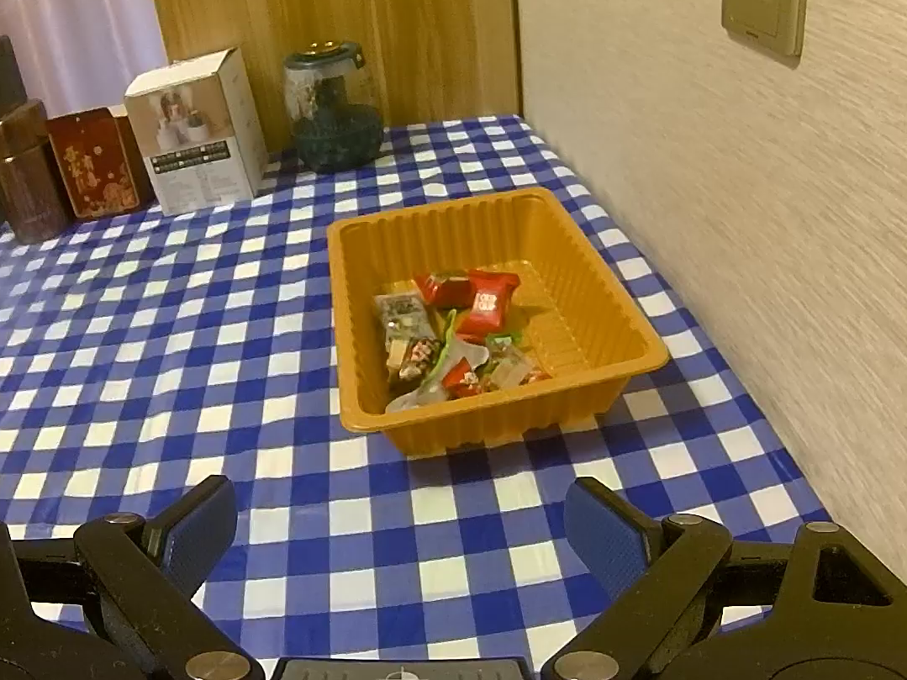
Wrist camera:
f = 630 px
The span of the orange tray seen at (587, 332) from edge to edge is 22 cm.
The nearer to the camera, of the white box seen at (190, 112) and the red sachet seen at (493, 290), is the red sachet.
